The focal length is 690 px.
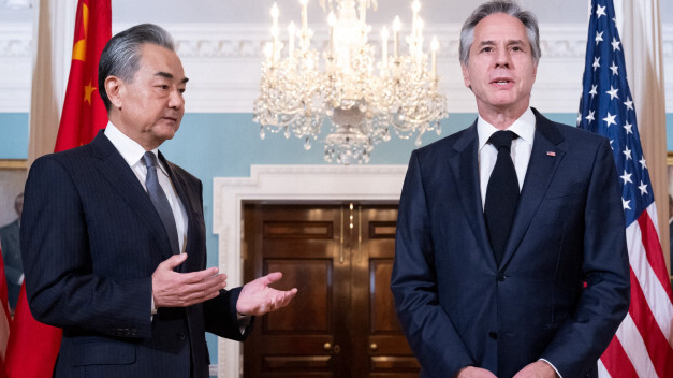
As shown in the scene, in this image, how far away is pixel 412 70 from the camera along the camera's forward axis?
4.24 metres

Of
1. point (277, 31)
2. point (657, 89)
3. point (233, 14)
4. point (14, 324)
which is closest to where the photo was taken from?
point (14, 324)

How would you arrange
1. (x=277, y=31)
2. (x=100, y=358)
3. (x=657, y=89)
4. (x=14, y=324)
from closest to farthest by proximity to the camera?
(x=100, y=358) → (x=14, y=324) → (x=657, y=89) → (x=277, y=31)

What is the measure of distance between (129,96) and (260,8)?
3694mm

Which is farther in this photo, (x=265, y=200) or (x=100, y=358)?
(x=265, y=200)

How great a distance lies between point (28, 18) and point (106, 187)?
4.57 m

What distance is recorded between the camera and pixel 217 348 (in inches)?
219

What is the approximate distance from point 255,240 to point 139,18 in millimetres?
2057

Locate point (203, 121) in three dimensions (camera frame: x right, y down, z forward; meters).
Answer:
(-1.10, -0.55, 5.70)

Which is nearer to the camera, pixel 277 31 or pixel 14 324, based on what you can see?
pixel 14 324

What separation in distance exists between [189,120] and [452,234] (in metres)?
4.30

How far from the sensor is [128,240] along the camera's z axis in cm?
163

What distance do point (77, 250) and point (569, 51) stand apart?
196 inches

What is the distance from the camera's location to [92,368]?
61.1 inches

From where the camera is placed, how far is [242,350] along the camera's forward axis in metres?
5.68

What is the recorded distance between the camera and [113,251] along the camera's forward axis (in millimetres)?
1620

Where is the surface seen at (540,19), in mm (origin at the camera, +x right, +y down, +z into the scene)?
(1647, -1365, 5570)

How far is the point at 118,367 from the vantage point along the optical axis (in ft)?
5.13

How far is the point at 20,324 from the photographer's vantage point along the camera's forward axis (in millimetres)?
2676

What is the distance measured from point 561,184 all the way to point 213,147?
4321 mm

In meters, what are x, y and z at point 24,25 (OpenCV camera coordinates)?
(-2.56, -1.34, 5.66)

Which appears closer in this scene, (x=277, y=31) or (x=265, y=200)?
(x=277, y=31)

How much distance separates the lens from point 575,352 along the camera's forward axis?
1.54 metres
